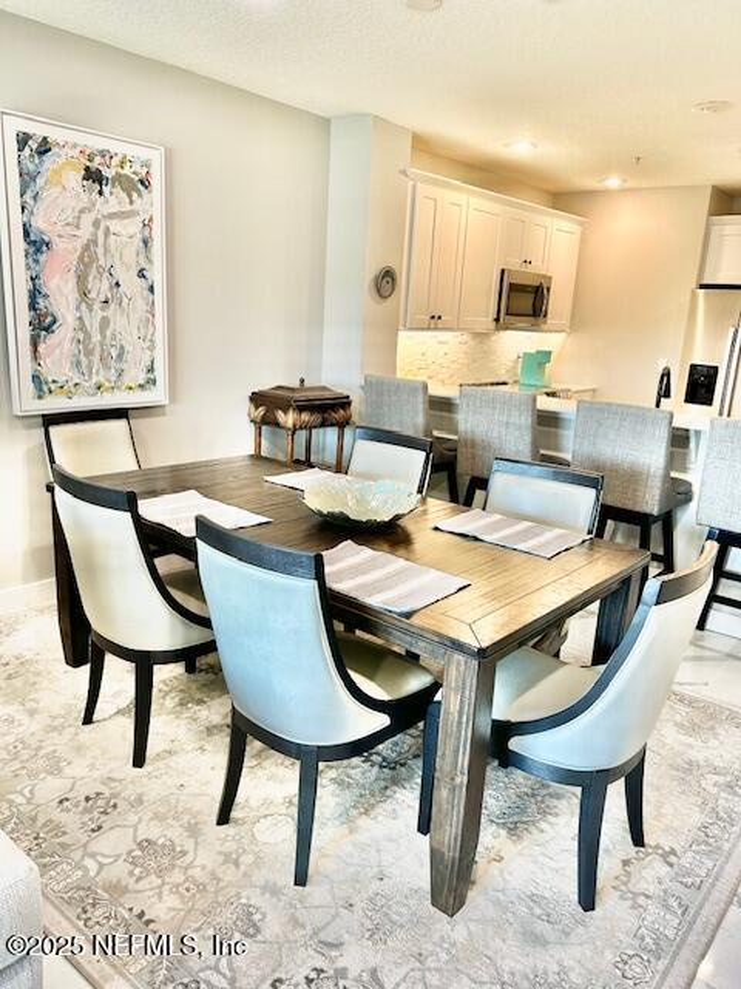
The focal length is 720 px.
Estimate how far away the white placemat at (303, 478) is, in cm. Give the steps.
Endpoints: (270, 484), (334, 473)
Actual span ≈ 26.9 cm
Span in pixels = sqrt((334 - 270)^2 + (484 - 473)^2) = 65 px
Distance from the camera = focal length * actual span / span in pixels = 720 * 26.9 / 65 = 298.0 cm
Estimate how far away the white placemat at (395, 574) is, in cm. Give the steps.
Endpoints: (322, 554), (449, 596)
Actual span ≈ 36.0 cm
Span in pixels = sqrt((449 - 322)^2 + (596 - 554)^2) = 134 px
Distance from the camera = focal length * actual span / span in pixels = 720 * 36.0 / 134 = 193.4 cm
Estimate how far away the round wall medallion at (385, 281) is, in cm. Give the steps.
Endpoints: (385, 266), (385, 300)
Actual span ≈ 22.4 cm
Span in pixels = 300 - 266 = 34 px
Distance from the camera = focal length * actual span / span in pixels = 720 * 22.4 / 34 = 474.4 cm
